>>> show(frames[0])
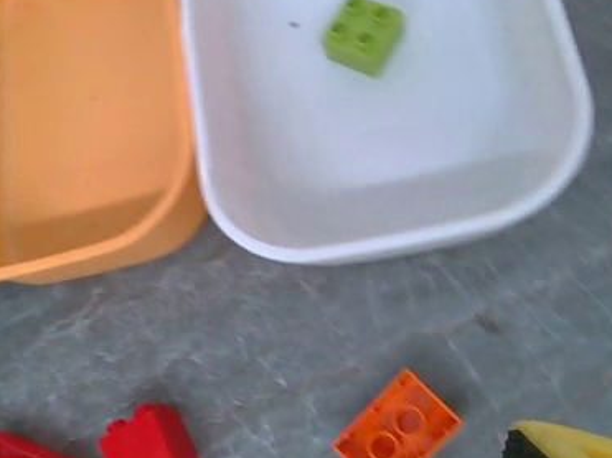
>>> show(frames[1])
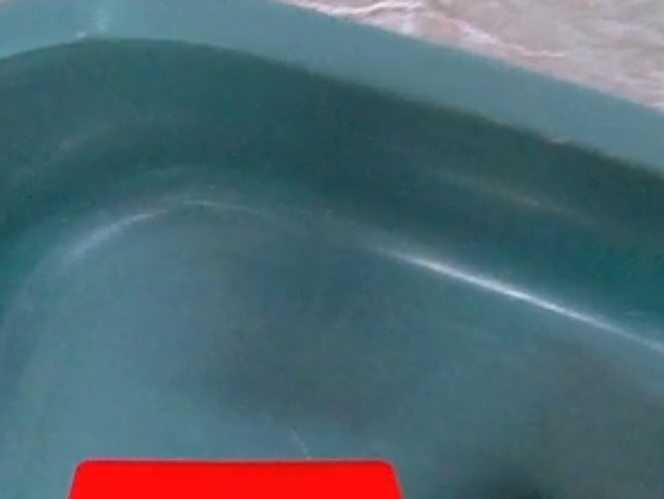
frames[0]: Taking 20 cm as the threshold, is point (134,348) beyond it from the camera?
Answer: Yes
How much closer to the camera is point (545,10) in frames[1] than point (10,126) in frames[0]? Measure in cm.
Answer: 24.7
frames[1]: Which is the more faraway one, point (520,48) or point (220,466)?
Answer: point (520,48)
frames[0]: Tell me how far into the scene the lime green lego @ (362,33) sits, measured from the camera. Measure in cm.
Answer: 33.4
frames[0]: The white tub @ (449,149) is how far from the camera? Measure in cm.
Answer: 33.1
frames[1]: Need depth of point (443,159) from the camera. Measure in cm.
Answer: 10.2
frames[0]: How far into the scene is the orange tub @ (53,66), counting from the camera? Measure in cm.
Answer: 40.1
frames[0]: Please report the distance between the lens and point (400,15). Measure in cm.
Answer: 33.4
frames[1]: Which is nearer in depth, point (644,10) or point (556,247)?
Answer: point (556,247)
